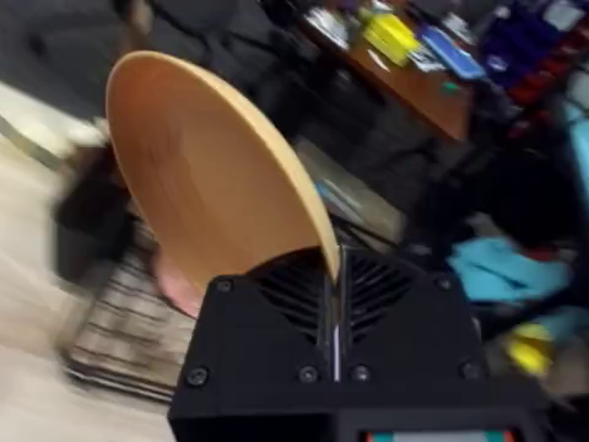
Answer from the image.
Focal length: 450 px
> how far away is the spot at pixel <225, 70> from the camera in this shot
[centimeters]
230.1 cm
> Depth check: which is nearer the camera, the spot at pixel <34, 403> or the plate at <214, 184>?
The plate at <214, 184>
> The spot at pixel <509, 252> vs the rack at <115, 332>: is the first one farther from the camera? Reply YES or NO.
YES
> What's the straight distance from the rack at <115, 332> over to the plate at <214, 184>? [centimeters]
33.5 cm
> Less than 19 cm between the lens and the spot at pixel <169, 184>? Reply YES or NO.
NO
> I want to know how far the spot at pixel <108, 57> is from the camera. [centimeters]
202.3 cm
